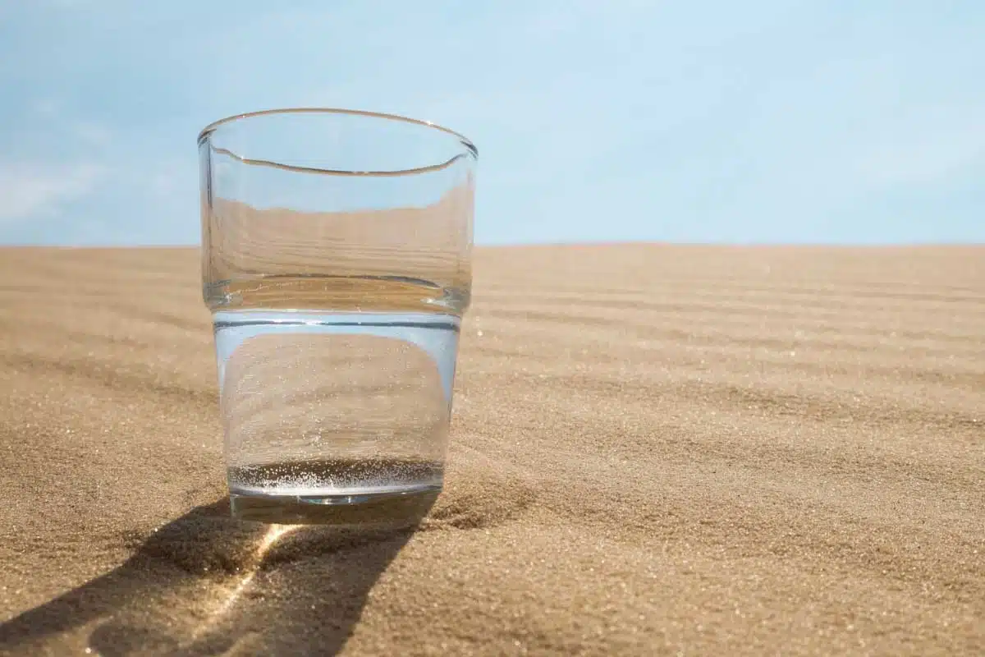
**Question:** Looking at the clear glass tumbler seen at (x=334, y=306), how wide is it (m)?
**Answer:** about 0.078 m

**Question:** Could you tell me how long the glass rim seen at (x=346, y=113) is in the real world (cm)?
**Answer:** about 8.4 cm

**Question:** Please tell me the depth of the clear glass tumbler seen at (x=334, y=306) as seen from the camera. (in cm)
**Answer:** about 41.3 cm

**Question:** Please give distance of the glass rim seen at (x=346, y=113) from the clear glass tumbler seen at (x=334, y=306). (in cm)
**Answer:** about 5.9 cm

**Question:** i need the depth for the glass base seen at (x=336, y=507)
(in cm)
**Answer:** about 41.2 cm

